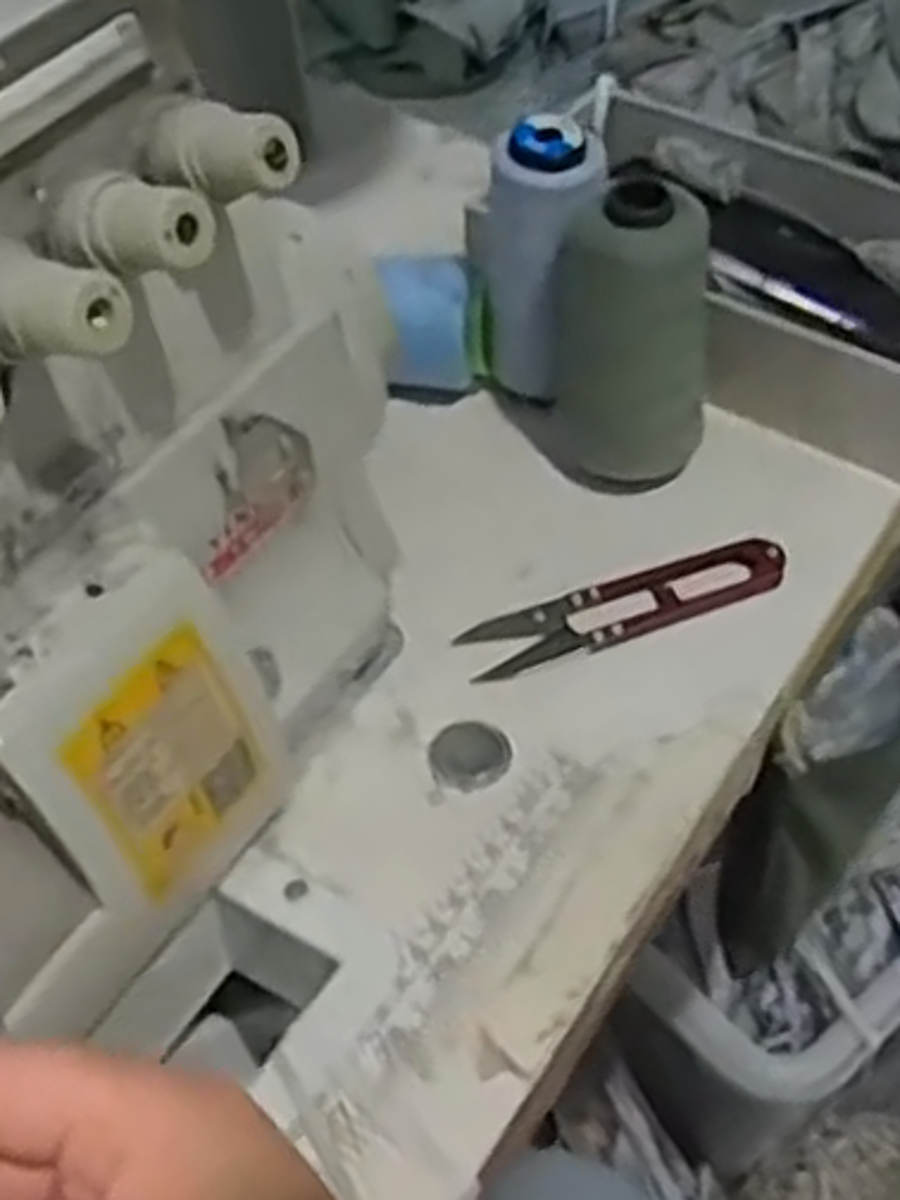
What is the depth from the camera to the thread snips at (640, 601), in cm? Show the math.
Edge pixels: (455, 647), (772, 541)
Physical size across the view: about 11.7 cm
Apparent size = sqrt((772 - 455)^2 + (647 - 541)^2) = 334 px
Focal length: about 1460 px
Distance = focal length * physical size / apparent size = 1460 * 11.7 / 334 = 51.1 cm
